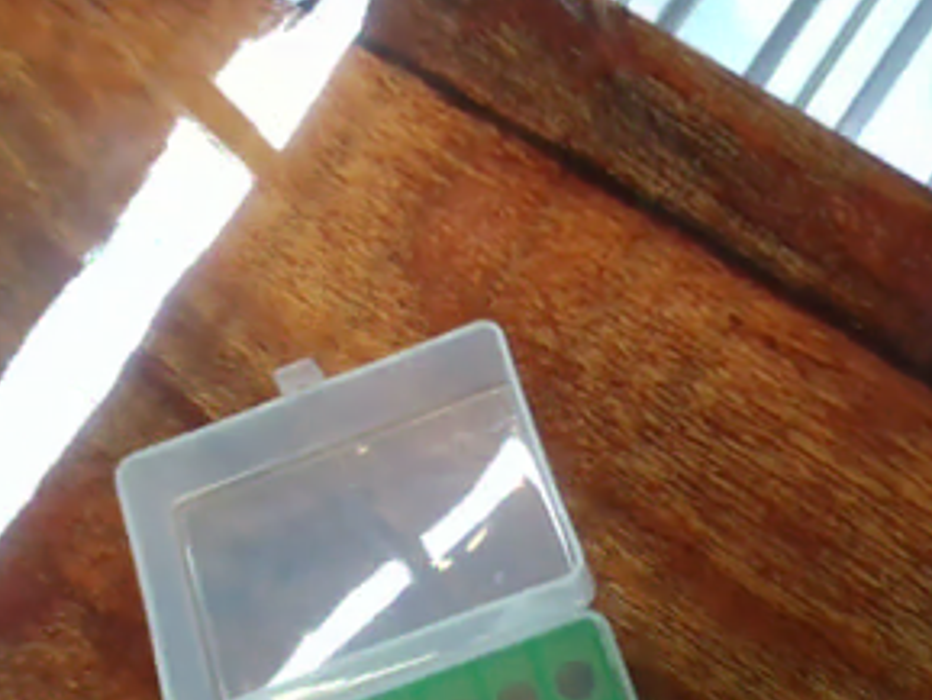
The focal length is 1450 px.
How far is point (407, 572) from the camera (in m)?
0.539
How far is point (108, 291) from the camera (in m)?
0.578
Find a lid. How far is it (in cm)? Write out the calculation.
Location: (356, 546)
Edge pixels: (145, 597), (540, 455)
Size in the image = √((540 − 145)² + (597 − 455)²) = 420 px
Real size ≈ 15.2 cm
Depth = focal length × real size ÷ size in the image = 1450 × 15.2 ÷ 420 = 52.5 cm
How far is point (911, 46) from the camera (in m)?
0.545
